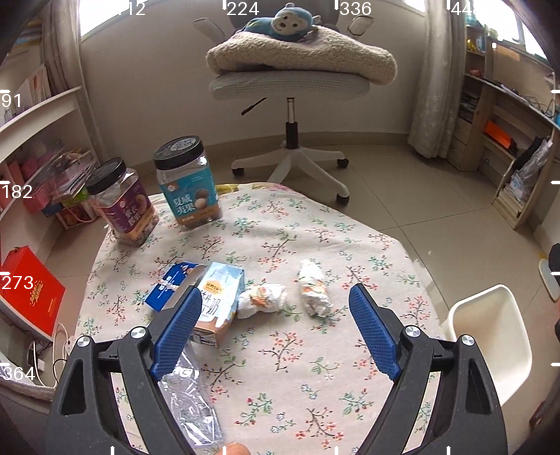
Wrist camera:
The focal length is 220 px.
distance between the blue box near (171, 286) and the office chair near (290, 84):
53.9 cm
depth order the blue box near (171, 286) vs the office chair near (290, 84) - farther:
the office chair
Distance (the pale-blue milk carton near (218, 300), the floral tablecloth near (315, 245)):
18.4 cm
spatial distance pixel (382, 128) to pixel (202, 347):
153.3 cm
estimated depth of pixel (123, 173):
30.9 cm
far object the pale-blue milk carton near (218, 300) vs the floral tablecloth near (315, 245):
the floral tablecloth
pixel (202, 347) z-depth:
24.6 cm
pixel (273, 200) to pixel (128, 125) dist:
112.2 cm
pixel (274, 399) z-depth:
19.6 cm
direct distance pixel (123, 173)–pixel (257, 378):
39.0 cm
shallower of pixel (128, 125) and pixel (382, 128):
pixel (128, 125)
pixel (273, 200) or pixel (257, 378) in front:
pixel (257, 378)
